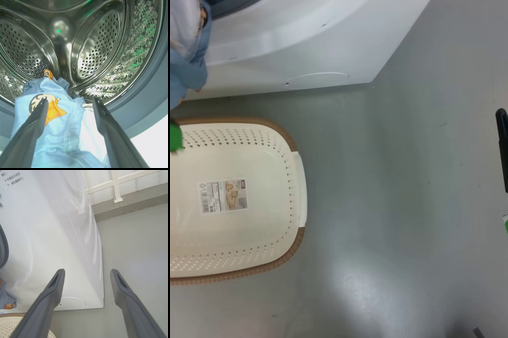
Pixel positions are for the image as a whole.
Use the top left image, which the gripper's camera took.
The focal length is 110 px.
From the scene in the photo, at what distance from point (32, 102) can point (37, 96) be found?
0.012 m

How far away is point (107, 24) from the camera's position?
16.88 inches

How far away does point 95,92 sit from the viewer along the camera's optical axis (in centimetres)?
47.2

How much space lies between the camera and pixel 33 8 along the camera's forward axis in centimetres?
32.7

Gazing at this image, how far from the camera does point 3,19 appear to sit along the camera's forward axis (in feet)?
1.135

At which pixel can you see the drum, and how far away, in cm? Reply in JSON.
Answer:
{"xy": [96, 46], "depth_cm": 46.7}

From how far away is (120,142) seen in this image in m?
0.064

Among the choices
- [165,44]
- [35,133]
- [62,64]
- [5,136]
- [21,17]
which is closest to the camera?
[35,133]

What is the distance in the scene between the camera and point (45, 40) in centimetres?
39.9

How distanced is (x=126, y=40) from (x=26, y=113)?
43.1 cm

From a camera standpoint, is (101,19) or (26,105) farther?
(101,19)

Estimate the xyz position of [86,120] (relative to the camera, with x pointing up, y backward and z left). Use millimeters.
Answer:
(-50, -158, -3)

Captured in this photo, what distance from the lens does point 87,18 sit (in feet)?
1.237

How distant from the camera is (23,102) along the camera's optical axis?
160 millimetres

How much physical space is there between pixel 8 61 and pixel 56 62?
196mm

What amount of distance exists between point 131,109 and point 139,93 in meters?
0.033

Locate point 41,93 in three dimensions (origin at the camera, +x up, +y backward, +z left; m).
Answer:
(-0.015, -0.174, 0.067)

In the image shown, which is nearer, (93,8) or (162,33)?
(162,33)
